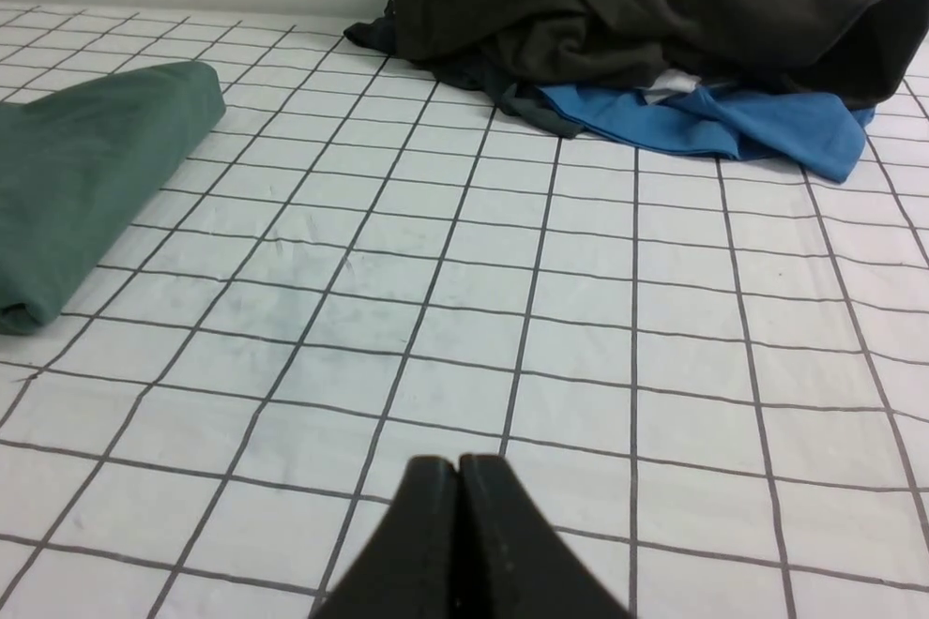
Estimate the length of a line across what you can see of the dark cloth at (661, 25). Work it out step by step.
Actual span ≈ 35.4 cm
Edges: (397, 25), (928, 25)
Span in pixels = 928 - 397 = 531 px
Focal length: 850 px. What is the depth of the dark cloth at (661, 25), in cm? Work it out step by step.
Depth = focal length · actual span / span in pixels = 850 · 35.4 / 531 = 56.7 cm
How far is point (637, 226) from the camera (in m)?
0.448
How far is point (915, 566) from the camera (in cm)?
27.8
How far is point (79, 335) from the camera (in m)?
0.372
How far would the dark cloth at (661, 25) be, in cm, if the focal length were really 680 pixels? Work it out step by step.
Depth = focal length · actual span / span in pixels = 680 · 35.4 / 531 = 45.3 cm
